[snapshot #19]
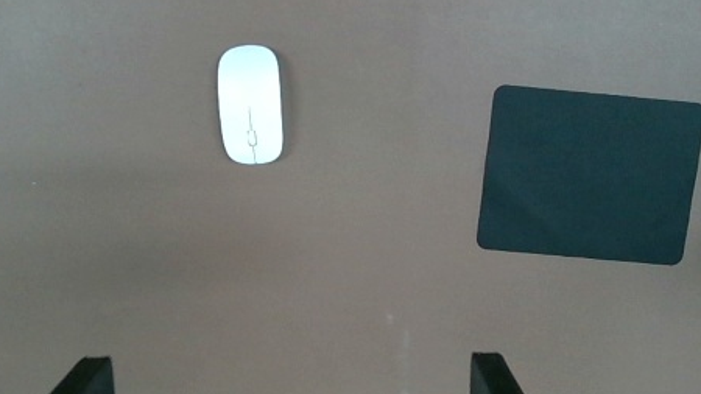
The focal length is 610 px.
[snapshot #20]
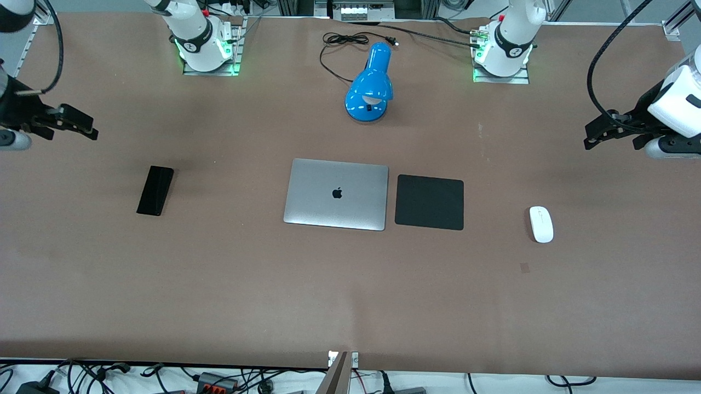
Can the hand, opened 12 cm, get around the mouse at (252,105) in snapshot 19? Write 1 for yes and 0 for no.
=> 1
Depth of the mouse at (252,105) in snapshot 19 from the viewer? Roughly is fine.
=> Somewhere near 57 cm.
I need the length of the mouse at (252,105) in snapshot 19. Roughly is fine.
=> Probably 11 cm.
